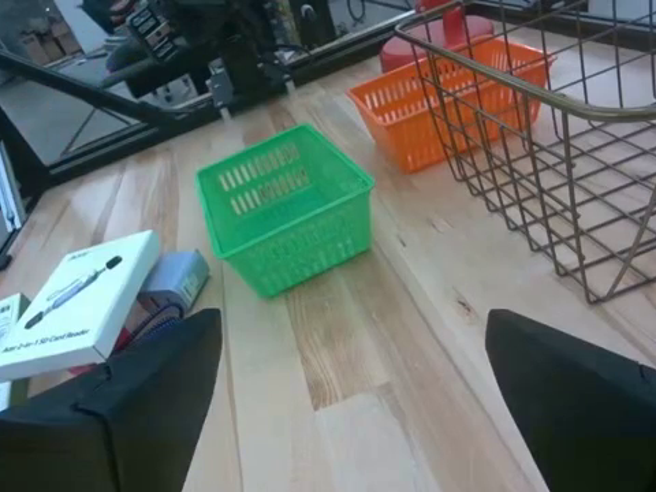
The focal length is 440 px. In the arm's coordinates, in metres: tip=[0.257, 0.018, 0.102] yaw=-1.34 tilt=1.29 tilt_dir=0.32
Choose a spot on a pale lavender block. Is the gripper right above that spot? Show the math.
Pale lavender block: pixel (178, 279)
Where the gripper would land: below the image
Offset right in the image ≈ -0.145 m
Offset up in the image ≈ 0.173 m
Image right, in the arm's axes = (cos(yaw), sin(yaw)) = (cos(-1.34), sin(-1.34)) = (0.229, -0.973)
Image up, in the arm's axes = (-sin(yaw), cos(yaw)) = (0.973, 0.229)
Move = offset right * image right + offset up * image up = -0.145 * (0.229, -0.973) + 0.173 * (0.973, 0.229) = (0.135, 0.181) m
Target = tip + move = (0.257, 0.018) + (0.135, 0.181) = (0.392, 0.199) m
Distance to move = sqrt(0.135^2 + 0.181^2) = 0.226 m
Lined up (within 0.02 m)? 0.226 >= 0.02, so no
